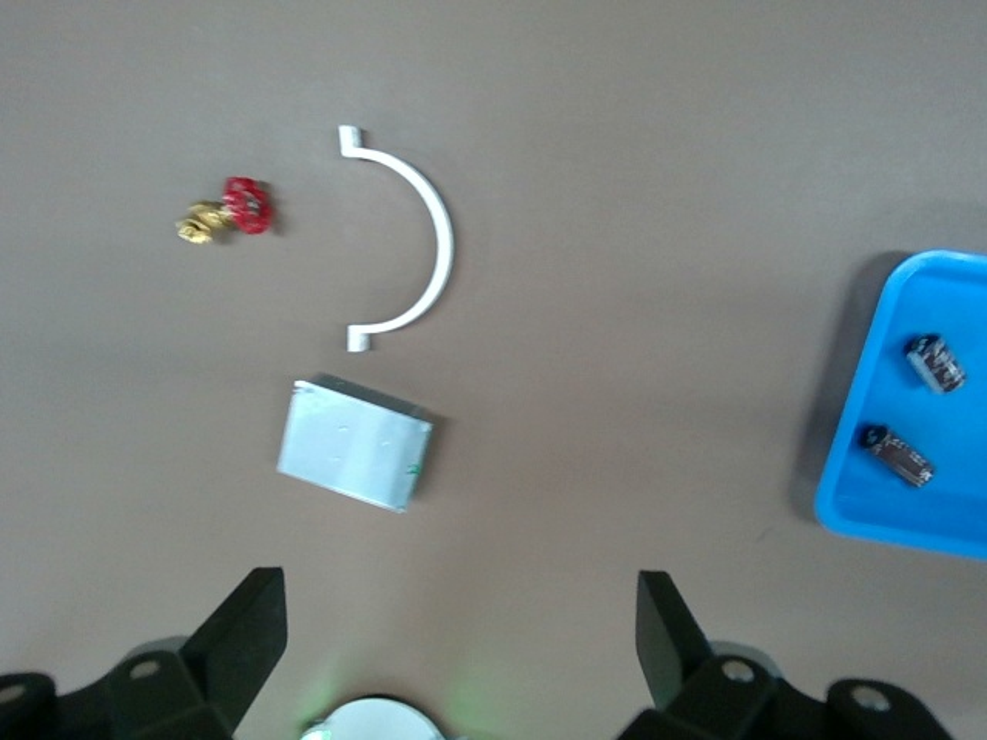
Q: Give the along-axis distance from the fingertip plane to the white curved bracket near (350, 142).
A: 36.7 cm.
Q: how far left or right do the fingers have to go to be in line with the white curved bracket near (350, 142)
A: Probably 11.7 cm left.
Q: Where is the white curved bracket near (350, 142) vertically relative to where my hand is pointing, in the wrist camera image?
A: Go 23.1 cm up.
